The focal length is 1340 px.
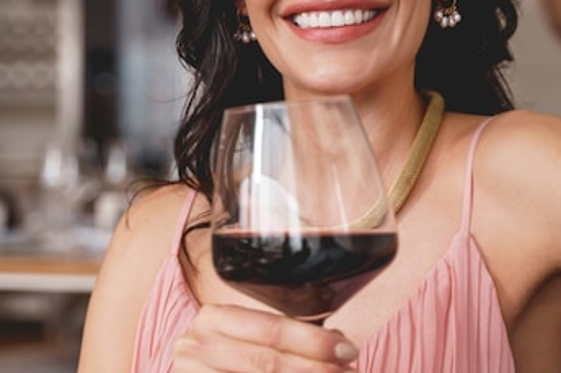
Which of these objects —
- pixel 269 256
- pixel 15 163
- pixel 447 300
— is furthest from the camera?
pixel 15 163

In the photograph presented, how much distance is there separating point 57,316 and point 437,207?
10.2ft

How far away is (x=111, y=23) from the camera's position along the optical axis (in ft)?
25.1

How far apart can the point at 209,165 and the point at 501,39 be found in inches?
16.3

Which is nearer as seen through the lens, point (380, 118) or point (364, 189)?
point (364, 189)

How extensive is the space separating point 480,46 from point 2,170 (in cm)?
612

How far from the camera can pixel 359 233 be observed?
3.32 feet

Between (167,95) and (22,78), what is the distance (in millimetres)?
910

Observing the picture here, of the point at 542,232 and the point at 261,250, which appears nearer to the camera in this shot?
the point at 261,250

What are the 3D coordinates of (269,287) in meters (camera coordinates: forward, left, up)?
(1.04, 0.01, -0.08)

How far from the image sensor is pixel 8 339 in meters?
7.34

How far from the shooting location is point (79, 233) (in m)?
3.89

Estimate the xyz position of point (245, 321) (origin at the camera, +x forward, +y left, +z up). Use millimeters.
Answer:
(1046, 27, -105)

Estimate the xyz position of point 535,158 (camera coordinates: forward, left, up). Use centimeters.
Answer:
(146, -28, 3)

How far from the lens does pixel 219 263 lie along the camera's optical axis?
1.06 meters

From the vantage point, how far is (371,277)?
1058 millimetres

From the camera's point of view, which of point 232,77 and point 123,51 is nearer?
point 232,77

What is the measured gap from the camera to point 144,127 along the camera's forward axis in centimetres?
777

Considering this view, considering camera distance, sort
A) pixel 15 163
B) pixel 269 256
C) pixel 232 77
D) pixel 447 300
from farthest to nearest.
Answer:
pixel 15 163 > pixel 232 77 > pixel 447 300 > pixel 269 256

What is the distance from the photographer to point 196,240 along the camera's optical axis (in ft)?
5.23

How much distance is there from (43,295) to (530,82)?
2417mm

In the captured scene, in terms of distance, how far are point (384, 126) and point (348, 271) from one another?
543 millimetres
